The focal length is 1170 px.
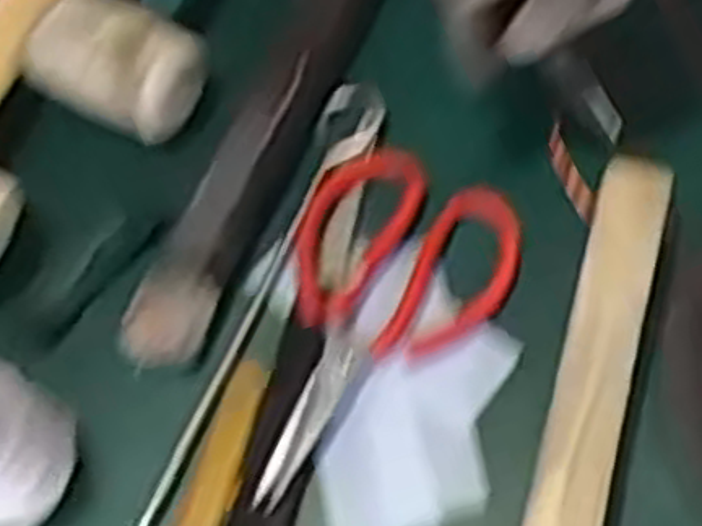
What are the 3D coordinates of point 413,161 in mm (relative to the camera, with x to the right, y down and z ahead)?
(29, -46, 530)

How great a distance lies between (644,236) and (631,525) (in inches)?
4.58

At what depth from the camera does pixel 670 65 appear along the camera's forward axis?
1.778 feet

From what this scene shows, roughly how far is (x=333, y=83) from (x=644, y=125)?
147 millimetres

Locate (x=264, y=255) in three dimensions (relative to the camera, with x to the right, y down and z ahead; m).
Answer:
(-0.038, -0.004, 0.535)

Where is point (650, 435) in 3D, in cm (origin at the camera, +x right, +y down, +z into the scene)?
(12.0, 6.9, 45.9)

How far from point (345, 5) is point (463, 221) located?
121mm

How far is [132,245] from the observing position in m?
0.554

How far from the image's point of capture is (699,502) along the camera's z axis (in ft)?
1.489

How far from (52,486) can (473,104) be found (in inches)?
9.67

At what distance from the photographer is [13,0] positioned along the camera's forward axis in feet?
1.884

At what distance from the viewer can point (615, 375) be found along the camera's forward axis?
46.0 centimetres

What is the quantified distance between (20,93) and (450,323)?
0.727 feet

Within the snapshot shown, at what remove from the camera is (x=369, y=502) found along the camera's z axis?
48.7 cm

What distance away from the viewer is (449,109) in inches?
21.56

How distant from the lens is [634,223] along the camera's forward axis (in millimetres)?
476

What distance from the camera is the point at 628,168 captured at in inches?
19.20
